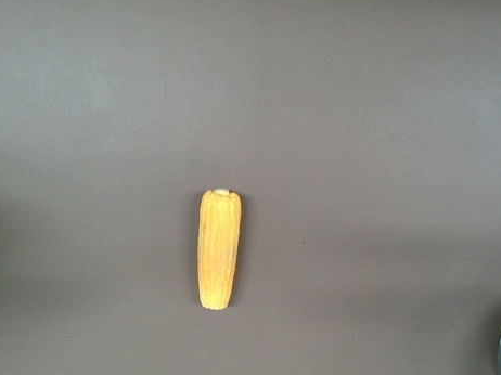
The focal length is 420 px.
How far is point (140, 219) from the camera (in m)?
0.553
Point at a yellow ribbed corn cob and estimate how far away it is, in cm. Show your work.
Pixel: (220, 207)
Edge pixels: (215, 309), (221, 189)
Apparent size = √((221 - 215)² + (309 - 189)²) = 120 px
Real size ≈ 15.5 cm
Distance from the camera = focal length × real size / apparent size = 420 × 15.5 / 120 = 54.2 cm
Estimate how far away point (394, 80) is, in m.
0.523
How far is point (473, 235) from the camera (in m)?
0.567
